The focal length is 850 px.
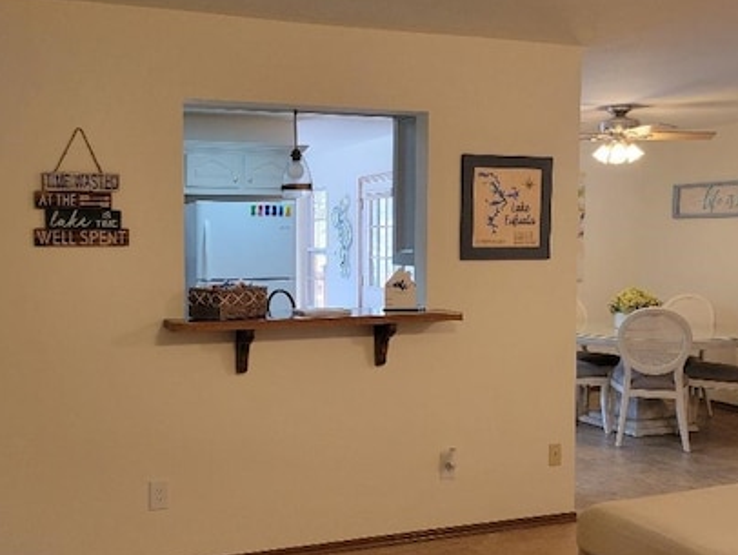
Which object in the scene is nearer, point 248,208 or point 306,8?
point 306,8

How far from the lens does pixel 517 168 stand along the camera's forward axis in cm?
399

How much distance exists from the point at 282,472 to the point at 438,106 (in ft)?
5.73

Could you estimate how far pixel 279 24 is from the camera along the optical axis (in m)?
3.50

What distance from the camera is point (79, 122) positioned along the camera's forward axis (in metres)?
3.18

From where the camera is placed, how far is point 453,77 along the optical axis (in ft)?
12.6

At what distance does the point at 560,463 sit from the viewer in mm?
4163

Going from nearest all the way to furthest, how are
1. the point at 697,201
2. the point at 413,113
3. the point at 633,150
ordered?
the point at 413,113
the point at 633,150
the point at 697,201

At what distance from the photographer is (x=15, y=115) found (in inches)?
121

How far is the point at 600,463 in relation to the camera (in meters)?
5.29

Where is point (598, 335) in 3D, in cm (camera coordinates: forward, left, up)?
(601, -160, -41)

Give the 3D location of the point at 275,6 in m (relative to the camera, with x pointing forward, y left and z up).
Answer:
(3.29, 0.36, 1.05)

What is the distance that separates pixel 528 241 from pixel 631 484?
5.56ft

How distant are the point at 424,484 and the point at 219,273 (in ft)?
8.97

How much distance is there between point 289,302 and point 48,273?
50.0 inches

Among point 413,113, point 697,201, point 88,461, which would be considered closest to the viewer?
point 88,461

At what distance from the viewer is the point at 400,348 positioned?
3797 mm

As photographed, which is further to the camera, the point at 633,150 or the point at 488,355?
the point at 633,150

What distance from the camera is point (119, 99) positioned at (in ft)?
10.6

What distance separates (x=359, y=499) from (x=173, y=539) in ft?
2.73

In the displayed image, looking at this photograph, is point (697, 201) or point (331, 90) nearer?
point (331, 90)

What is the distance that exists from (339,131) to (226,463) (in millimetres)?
4003

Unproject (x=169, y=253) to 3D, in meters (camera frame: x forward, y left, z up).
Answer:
(3.34, 0.79, 0.09)
